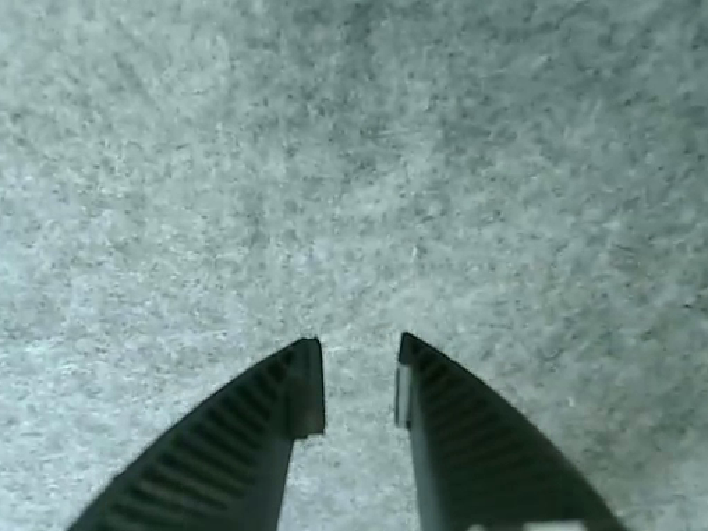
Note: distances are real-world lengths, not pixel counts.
<question>Can you estimate how far the spot at pixel [353, 190] is from the spot at pixel [21, 141]?</question>
<answer>7.4cm</answer>
<question>Say whether the spot at pixel [21, 141] is located less than 30cm from the camera that shot this. Reply YES or NO.</question>
<answer>YES</answer>
<question>Please tell me the depth of the spot at pixel [475, 367] as seen from the camera.</question>
<answer>18.8cm</answer>
<question>Roughly how far is the spot at pixel [347, 41] from the spot at pixel [475, 367] in the actual scene?</question>
<answer>10.3cm</answer>
<question>What's the range from the camera to the spot at pixel [703, 82]?</question>
<answer>14.2cm</answer>
